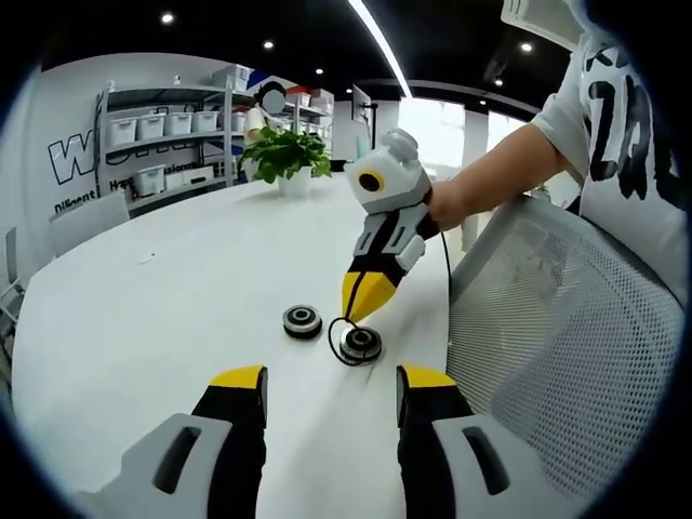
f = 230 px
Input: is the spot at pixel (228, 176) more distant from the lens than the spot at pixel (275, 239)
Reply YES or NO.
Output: YES
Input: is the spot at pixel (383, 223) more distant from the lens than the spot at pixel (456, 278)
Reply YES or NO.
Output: NO
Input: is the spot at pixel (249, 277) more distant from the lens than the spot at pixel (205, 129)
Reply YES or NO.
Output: NO
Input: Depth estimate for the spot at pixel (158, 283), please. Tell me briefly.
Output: 305 mm from the camera.
